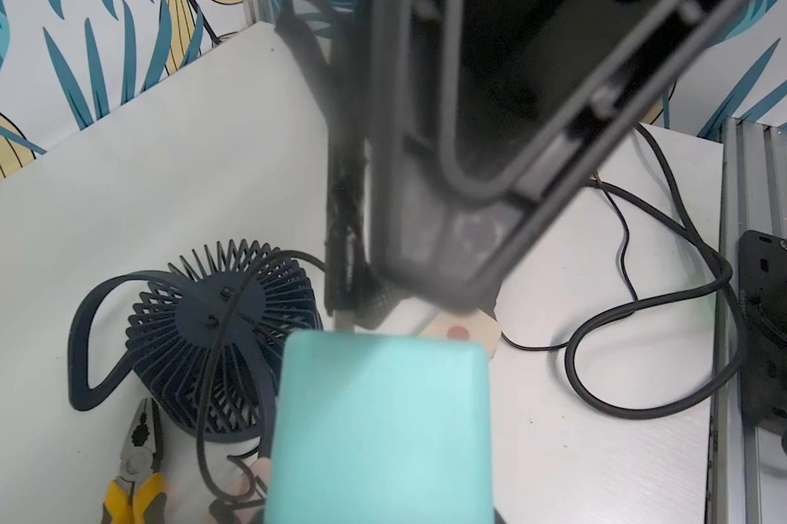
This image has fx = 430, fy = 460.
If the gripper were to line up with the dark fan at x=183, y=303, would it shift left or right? left
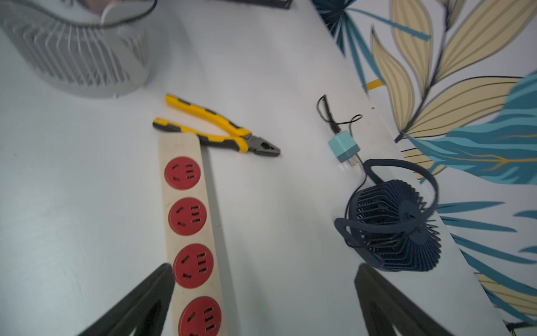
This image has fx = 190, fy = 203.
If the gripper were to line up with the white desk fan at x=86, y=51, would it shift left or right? left
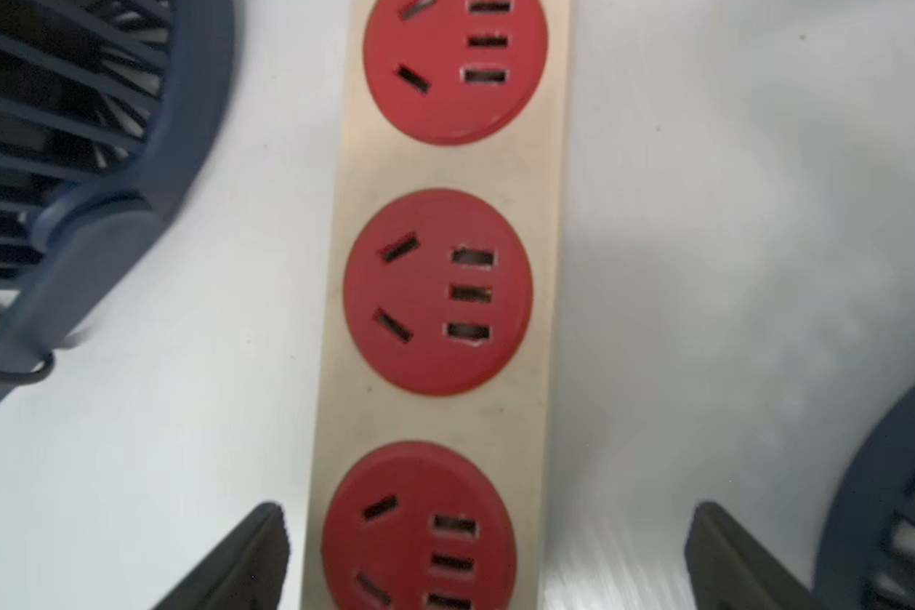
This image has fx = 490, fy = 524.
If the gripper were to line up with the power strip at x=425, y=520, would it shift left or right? left
